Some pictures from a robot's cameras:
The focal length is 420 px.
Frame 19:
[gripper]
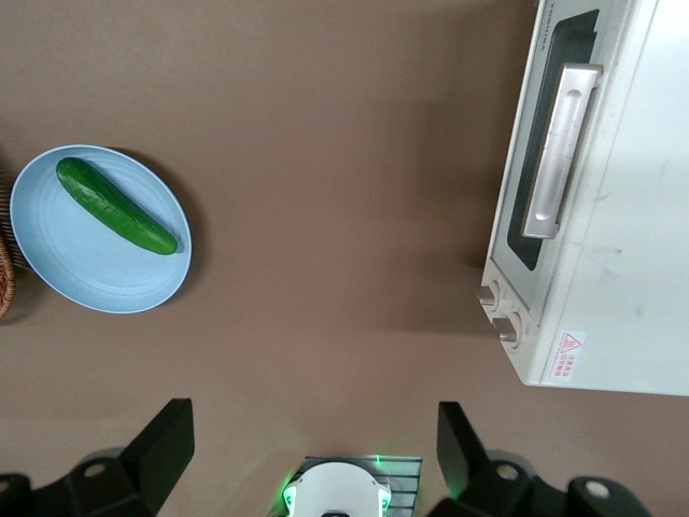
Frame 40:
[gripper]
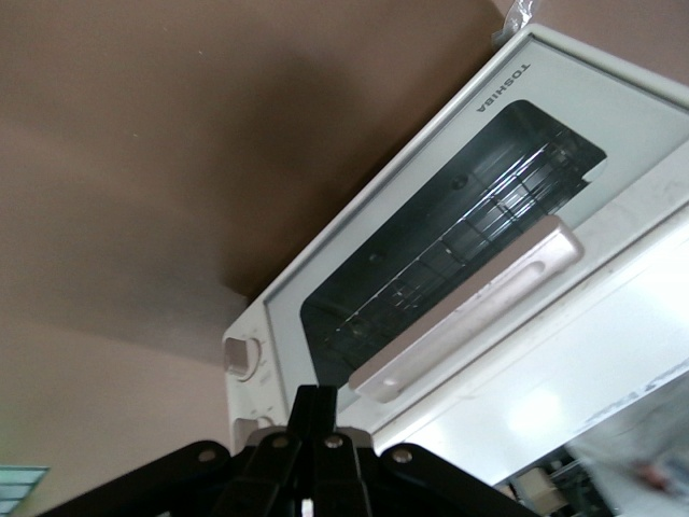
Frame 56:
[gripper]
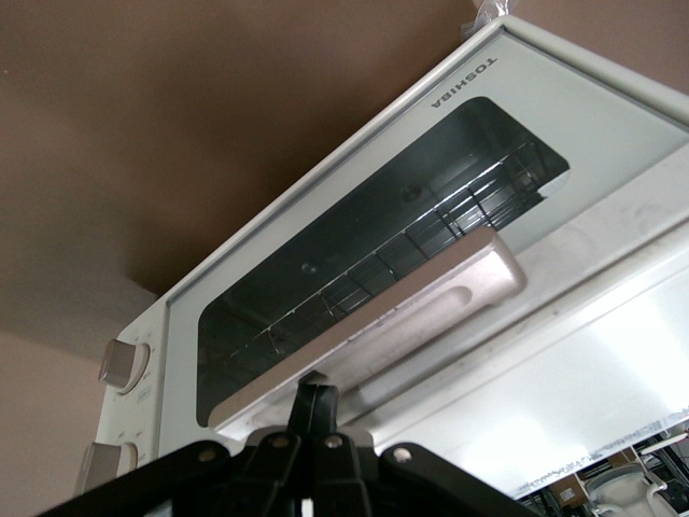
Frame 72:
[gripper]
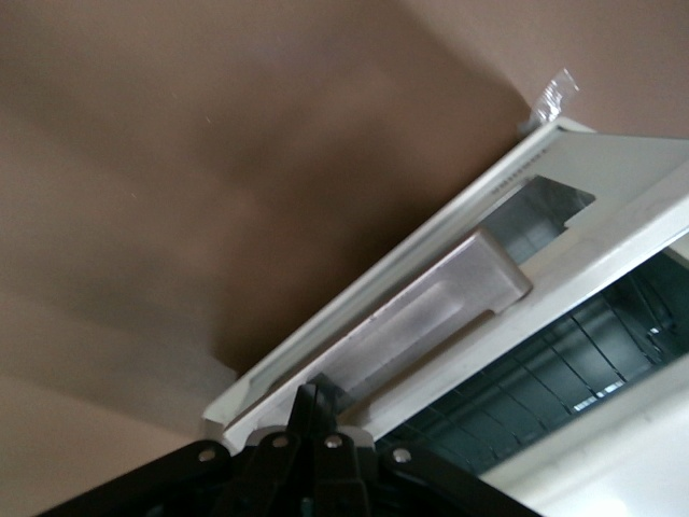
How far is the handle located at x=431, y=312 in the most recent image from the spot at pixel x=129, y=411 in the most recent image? around 13.9 inches
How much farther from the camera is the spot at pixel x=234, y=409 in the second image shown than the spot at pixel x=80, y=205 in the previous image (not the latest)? 2.0 inches
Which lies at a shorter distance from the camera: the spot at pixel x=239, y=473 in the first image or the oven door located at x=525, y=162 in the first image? the oven door located at x=525, y=162 in the first image
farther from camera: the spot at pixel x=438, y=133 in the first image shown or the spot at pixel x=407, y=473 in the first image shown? the spot at pixel x=407, y=473 in the first image shown
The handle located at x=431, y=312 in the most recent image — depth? around 6.0 inches
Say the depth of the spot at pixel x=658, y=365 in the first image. around 14.6 inches
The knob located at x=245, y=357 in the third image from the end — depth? around 13.7 inches
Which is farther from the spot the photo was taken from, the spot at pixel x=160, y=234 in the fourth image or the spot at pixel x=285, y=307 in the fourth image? the spot at pixel x=285, y=307 in the fourth image
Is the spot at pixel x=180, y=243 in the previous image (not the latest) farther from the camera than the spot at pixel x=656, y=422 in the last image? yes
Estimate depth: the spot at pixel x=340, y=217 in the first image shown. around 21.1 inches
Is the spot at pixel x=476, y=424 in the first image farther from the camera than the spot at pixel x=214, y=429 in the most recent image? yes
